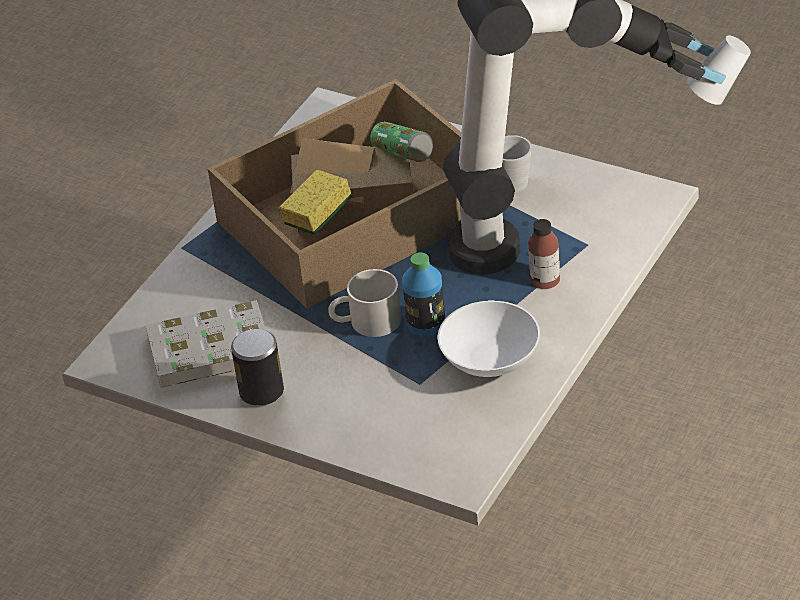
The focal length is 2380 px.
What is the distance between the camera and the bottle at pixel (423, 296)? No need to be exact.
about 3.9 m
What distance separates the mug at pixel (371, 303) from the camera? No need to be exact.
about 3.9 m
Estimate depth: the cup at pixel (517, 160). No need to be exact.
about 4.2 m
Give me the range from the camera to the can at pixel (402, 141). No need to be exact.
about 4.1 m
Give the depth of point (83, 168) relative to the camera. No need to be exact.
about 5.8 m
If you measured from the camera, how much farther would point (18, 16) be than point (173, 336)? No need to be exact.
about 2.4 m
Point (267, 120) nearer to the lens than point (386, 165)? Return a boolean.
false
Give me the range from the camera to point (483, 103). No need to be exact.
about 3.9 m
